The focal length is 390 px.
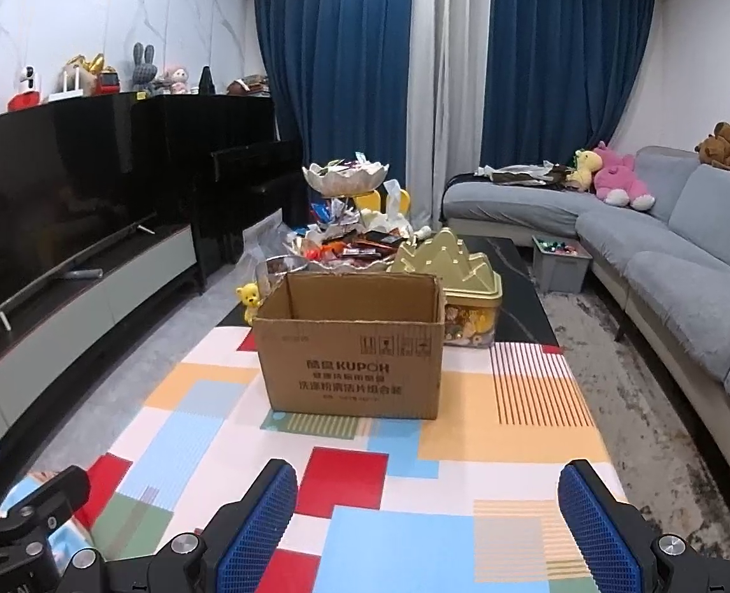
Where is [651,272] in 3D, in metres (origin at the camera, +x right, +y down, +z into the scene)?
(0.939, -0.113, 1.052)

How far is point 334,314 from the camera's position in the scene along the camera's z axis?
2.007 ft

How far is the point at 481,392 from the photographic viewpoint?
54.8 cm

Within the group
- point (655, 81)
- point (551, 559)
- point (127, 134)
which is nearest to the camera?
point (551, 559)

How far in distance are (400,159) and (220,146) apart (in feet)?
4.193

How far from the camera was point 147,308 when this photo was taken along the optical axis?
5.229 feet

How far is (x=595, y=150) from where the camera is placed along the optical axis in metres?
2.359

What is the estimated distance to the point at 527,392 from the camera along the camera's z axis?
0.538 m

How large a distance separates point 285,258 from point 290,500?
0.628 meters

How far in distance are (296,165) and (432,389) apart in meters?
2.671

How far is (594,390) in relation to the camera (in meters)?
1.103

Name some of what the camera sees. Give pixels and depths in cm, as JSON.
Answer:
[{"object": "box", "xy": [353, 348], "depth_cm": 46.1}]

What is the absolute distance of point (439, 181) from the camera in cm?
277.0

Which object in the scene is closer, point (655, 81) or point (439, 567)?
point (439, 567)

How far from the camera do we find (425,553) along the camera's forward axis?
0.318 metres

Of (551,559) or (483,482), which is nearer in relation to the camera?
(551,559)

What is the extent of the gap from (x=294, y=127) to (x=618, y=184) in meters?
2.355

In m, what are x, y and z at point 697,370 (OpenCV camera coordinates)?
(0.899, 0.171, 0.772)
